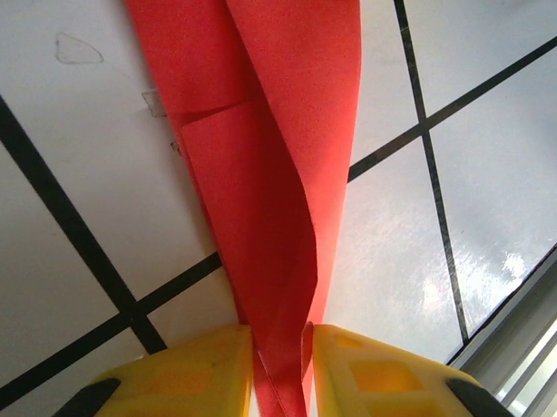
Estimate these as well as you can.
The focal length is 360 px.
- Distance of the point at (171, 33) from the lens? (Unit: centimeters)
- ~7.0 centimetres
- Compare the depth of the red paper at (268, 127) and the point at (26, 122). Which is farther?
- the red paper at (268, 127)
- What distance is there between the red paper at (268, 127) and the point at (92, 133)? (Unit: centimeters)
- ~3.7 centimetres
- which one is more distant the point at (92, 133) or the point at (326, 199)
- the point at (326, 199)
- How far is the point at (326, 199) located from the point at (47, 91)? (Unit: centimeters)
- ~6.6 centimetres
- At what distance from the camera does the point at (185, 37) appear? (Unit: centimeters)
- ~7.2 centimetres
